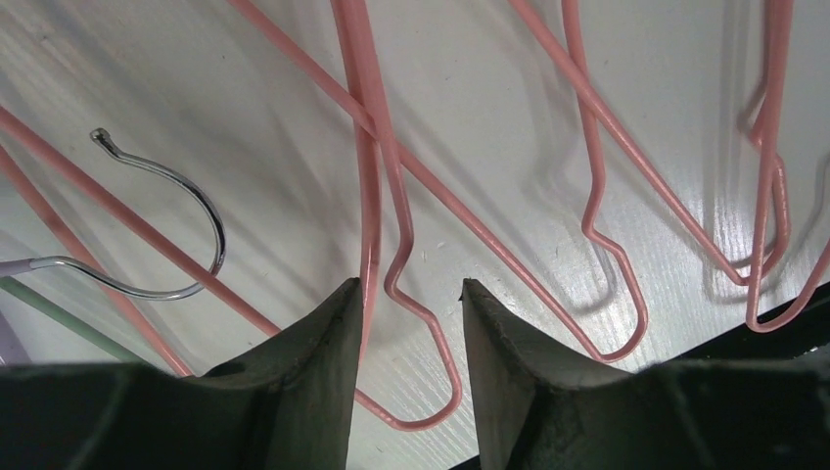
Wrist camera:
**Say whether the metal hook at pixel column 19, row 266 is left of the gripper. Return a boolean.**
True

